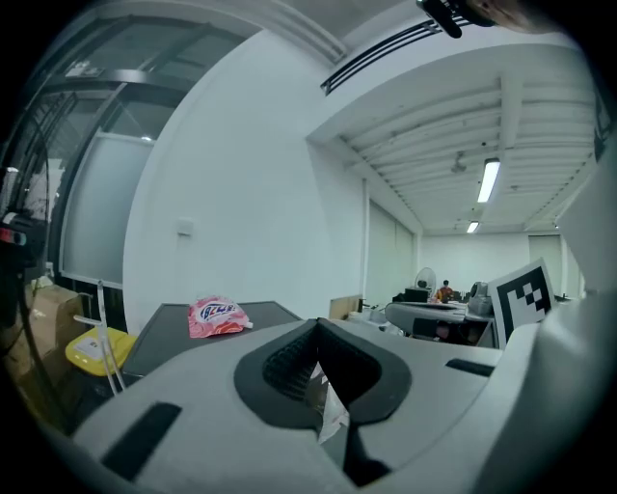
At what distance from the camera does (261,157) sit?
1.036m

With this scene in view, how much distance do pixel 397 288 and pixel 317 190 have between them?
10.775ft

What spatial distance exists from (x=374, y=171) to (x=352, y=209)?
2.958 ft

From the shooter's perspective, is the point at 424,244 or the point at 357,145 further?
the point at 424,244

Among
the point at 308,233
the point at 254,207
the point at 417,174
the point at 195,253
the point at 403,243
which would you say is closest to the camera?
the point at 195,253

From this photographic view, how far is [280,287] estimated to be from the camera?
114.4 cm

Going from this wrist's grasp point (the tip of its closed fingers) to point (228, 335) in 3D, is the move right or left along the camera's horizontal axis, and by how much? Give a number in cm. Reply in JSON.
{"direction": "left", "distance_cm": 28.2}

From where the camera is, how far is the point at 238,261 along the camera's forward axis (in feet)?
3.096

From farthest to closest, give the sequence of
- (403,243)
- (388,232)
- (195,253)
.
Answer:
(403,243), (388,232), (195,253)

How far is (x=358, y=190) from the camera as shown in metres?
1.914

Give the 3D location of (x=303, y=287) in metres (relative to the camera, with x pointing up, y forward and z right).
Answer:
(-0.363, 1.288, -0.088)

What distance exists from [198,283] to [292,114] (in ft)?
5.732

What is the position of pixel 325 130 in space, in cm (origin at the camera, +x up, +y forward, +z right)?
(113.6, 120.1, 12.1)

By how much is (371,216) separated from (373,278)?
108.7 cm

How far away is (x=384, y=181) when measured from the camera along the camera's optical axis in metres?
2.279

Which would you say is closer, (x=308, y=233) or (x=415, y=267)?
(x=308, y=233)

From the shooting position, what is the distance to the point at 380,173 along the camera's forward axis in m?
2.117

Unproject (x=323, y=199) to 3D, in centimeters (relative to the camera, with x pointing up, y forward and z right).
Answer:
(49.6, 147.1, 10.9)

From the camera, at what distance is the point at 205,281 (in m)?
0.801

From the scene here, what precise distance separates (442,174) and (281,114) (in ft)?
8.018

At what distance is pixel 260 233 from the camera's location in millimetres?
1050

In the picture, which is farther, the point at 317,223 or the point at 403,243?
the point at 403,243

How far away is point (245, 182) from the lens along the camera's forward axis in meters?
0.967

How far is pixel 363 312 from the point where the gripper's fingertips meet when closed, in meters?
1.864

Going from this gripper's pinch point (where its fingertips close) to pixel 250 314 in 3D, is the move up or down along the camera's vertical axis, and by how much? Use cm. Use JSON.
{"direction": "down", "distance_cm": 25.0}

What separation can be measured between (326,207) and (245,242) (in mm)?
893

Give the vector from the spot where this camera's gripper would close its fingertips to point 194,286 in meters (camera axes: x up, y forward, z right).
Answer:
(-0.193, 0.643, -0.753)
